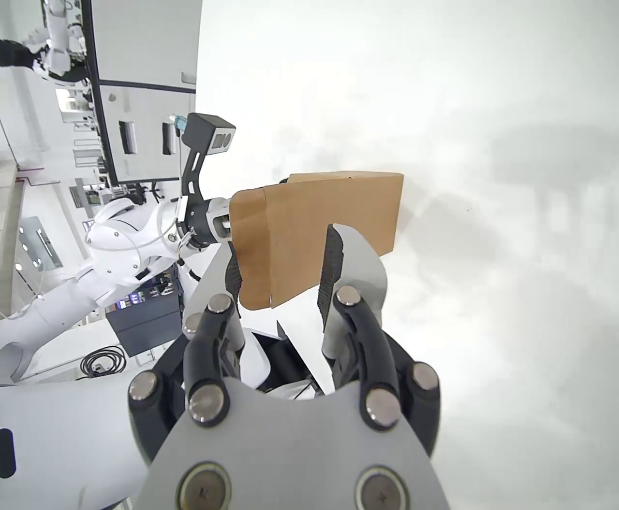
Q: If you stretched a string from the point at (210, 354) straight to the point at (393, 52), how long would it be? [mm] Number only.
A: 270
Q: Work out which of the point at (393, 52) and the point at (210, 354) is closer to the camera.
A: point at (210, 354)
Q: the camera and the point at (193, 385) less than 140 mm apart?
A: Yes.
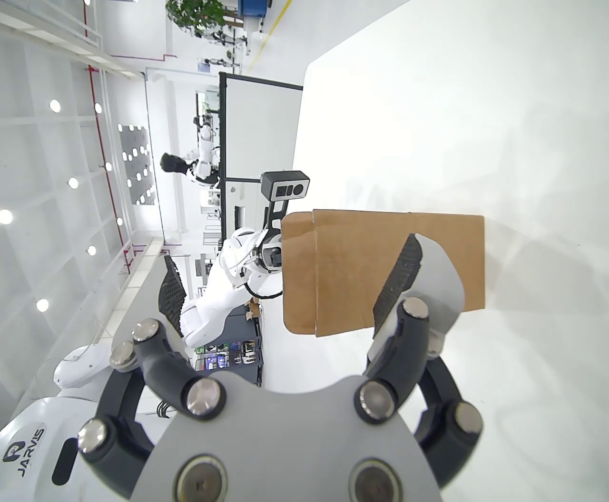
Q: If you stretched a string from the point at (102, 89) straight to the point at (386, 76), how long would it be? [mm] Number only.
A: 7469
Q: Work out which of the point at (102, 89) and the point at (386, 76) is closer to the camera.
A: point at (386, 76)
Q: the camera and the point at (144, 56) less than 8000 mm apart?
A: Yes.
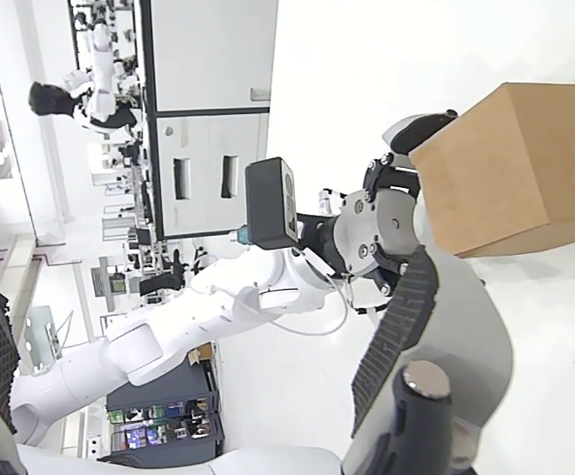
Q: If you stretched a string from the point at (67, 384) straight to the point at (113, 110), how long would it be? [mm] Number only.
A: 1785
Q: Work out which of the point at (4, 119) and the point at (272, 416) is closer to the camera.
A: point at (272, 416)
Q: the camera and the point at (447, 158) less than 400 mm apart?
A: Yes.
